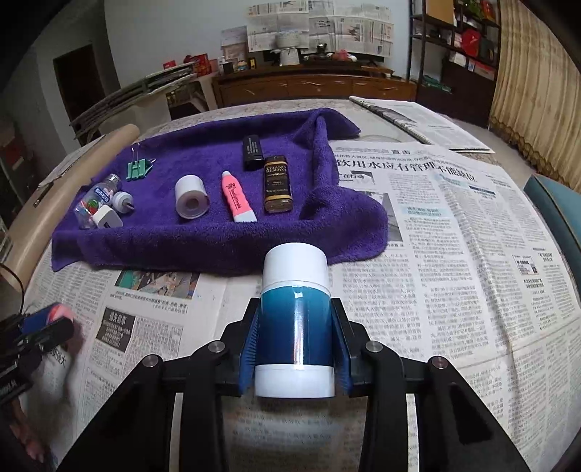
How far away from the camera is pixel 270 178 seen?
0.19 meters

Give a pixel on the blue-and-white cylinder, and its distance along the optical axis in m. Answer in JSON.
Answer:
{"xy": [296, 319], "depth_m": 0.090}

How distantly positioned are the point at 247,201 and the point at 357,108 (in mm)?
344

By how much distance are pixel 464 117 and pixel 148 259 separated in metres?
2.77

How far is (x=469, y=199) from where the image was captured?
18.3cm

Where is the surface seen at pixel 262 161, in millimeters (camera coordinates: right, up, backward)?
(-33, 90, -217)

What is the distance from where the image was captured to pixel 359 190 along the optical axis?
0.645 feet

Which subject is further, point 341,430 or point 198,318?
point 198,318

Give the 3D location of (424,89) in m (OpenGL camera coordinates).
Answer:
(1.223, 1.500, -1.447)

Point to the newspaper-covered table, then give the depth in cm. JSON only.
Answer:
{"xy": [454, 254], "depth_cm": 14.4}

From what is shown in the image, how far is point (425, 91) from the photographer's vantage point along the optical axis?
146.4cm

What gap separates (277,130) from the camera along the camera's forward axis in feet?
0.86

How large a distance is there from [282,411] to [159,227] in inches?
5.32

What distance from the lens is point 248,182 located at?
20.9 centimetres

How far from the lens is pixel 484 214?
16.9 centimetres

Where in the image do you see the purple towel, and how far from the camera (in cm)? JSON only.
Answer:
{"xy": [203, 232], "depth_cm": 12.6}

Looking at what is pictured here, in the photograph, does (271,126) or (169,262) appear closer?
(169,262)

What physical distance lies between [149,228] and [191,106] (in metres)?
2.17

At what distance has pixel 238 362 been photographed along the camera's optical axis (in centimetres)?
7.2
